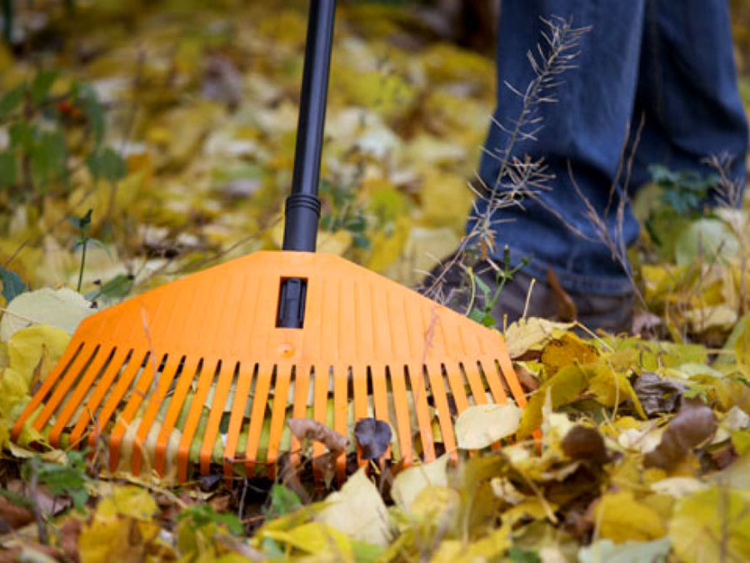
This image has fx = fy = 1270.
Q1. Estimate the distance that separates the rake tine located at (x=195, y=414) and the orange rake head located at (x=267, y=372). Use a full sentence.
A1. Measured in 3D, the distance from the rake tine located at (x=195, y=414) to the orange rake head located at (x=267, y=372) is 0.08 meters.

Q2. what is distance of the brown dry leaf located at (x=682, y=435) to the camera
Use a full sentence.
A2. Judging by eye, the brown dry leaf located at (x=682, y=435) is 1.13 meters from the camera.

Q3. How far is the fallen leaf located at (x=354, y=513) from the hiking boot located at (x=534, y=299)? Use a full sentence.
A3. Between the fallen leaf located at (x=354, y=513) and the hiking boot located at (x=534, y=299), the distance is 0.51 meters.

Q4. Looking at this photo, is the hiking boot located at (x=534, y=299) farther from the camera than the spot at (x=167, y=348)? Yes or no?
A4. yes

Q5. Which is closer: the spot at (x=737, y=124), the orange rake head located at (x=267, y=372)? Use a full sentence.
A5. From the camera's viewpoint, the closer of the spot at (x=737, y=124) and the orange rake head located at (x=267, y=372) is the orange rake head located at (x=267, y=372).

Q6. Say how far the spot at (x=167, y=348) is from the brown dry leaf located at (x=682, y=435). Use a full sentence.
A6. The distance separating the spot at (x=167, y=348) and the brown dry leaf located at (x=682, y=435) is roughly 0.50 meters.

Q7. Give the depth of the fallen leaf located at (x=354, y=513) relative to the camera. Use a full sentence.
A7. Judging by eye, the fallen leaf located at (x=354, y=513) is 1.11 meters from the camera.

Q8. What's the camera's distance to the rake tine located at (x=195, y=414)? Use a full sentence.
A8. Looking through the camera, the rake tine located at (x=195, y=414) is about 1.20 meters away.

